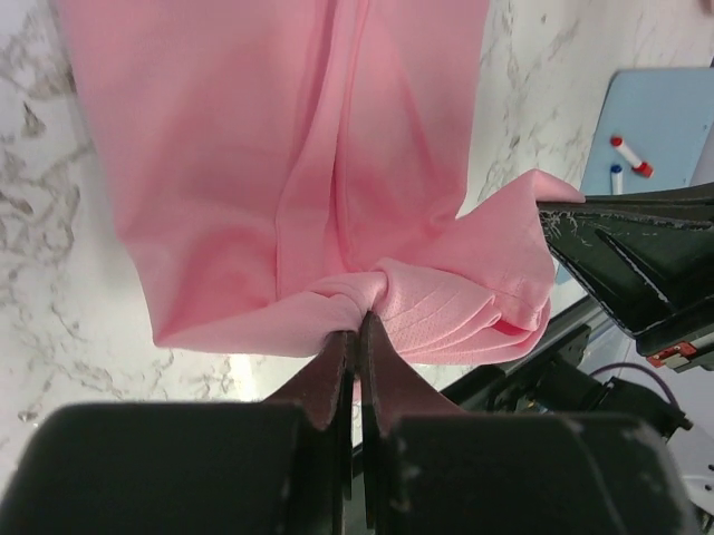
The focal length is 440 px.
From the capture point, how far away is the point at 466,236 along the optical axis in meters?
0.192

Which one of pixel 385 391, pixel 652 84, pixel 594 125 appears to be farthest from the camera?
pixel 652 84

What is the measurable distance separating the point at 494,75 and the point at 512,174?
0.085m

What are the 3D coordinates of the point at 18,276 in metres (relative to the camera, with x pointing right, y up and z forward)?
(-0.136, -0.003, 0.171)

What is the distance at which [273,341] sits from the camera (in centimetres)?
14.1

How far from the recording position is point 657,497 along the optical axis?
0.030 metres

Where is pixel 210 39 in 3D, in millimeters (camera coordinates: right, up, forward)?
(-63, 94, 177)

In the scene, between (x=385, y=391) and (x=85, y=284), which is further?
(x=85, y=284)

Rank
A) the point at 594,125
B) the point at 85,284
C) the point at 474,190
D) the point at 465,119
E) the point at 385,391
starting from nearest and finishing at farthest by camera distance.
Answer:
the point at 385,391 < the point at 85,284 < the point at 465,119 < the point at 474,190 < the point at 594,125

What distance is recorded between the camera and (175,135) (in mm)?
182

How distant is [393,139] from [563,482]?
0.239 meters

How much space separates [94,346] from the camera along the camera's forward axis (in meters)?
0.200

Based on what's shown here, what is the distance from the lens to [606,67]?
36.5cm

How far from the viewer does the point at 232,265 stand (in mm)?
219

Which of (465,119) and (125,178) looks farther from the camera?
(465,119)

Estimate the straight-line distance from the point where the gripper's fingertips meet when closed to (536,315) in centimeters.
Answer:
7.6

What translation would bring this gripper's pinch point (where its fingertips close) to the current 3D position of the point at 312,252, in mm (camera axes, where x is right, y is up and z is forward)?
(-26, 28, 93)

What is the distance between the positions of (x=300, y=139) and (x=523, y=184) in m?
0.110

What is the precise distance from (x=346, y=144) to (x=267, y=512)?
0.221m

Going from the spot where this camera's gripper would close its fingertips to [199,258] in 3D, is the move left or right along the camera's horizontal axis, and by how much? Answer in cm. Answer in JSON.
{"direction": "left", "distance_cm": 7.6}

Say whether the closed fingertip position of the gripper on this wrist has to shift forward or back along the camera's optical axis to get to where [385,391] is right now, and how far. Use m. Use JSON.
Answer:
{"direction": "back", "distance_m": 0.067}

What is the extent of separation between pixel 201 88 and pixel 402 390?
0.524ft

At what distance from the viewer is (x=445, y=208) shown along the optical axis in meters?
0.293

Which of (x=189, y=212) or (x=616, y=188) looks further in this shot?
(x=616, y=188)

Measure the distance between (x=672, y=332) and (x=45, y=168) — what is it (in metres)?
0.268

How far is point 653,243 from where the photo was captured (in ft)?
0.640

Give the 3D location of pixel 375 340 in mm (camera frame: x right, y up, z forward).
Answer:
(3, -18, 113)
